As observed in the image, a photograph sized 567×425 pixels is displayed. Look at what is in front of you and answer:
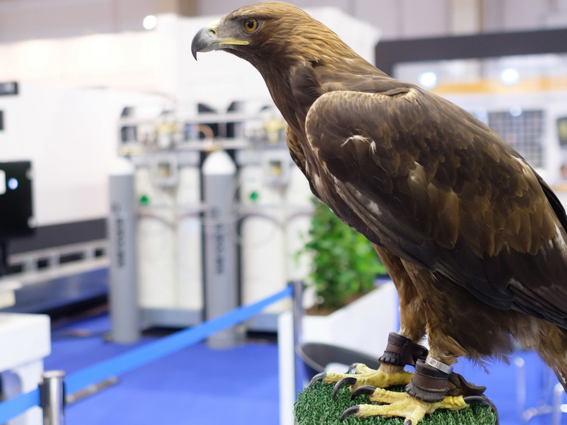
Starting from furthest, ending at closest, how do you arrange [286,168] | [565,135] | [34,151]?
[565,135] > [34,151] > [286,168]

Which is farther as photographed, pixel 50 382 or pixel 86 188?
pixel 86 188

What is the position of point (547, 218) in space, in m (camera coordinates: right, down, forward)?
(0.42, 0.01, 0.97)

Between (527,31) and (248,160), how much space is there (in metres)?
3.20

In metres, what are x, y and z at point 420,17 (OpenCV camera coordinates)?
(2.62, -3.74, 11.86)

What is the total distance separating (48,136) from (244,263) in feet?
8.29

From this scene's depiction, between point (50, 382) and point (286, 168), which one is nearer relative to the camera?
point (50, 382)

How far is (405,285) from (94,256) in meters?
6.33

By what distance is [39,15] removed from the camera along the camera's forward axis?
1410 centimetres

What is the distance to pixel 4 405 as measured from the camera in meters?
1.68

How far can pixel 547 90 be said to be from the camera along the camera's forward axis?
7.42m

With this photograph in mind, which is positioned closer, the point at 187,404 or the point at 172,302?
the point at 187,404

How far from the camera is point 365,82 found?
938 mm

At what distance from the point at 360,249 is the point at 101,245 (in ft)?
13.0

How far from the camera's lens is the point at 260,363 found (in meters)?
5.00

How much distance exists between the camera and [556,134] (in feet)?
26.7

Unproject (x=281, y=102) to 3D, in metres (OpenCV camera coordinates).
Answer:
(0.00, -0.17, 0.96)

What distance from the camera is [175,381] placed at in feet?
15.3

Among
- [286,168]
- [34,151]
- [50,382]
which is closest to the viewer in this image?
[50,382]

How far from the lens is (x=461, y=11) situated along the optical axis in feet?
36.7

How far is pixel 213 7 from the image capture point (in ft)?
42.5

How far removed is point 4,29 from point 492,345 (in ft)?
51.2

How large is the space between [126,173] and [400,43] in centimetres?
317
